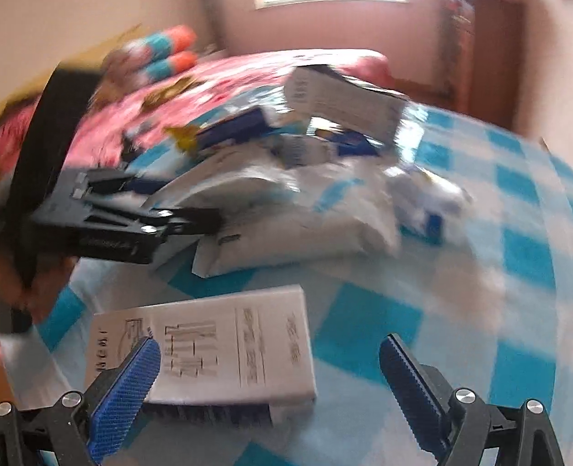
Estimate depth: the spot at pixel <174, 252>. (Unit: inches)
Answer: Roughly 8.3 inches.
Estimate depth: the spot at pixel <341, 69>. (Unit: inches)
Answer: Roughly 40.1 inches.
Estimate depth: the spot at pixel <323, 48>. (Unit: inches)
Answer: Roughly 91.5 inches.
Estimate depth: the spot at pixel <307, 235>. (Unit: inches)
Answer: Roughly 7.4 inches.
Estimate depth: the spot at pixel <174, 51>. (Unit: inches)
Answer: Roughly 69.5 inches.
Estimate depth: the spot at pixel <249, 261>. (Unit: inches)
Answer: Roughly 7.7 inches.
